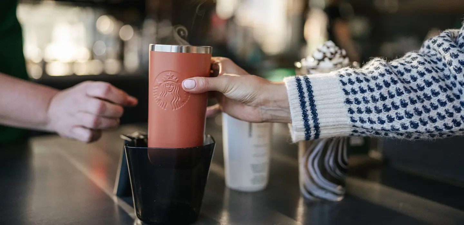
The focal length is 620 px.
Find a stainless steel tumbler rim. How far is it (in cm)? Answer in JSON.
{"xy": [181, 48], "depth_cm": 81.1}
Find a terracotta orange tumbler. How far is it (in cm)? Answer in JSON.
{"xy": [173, 99], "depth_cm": 82.6}
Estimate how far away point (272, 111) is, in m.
0.908
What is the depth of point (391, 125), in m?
0.838
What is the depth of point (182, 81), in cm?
82.2
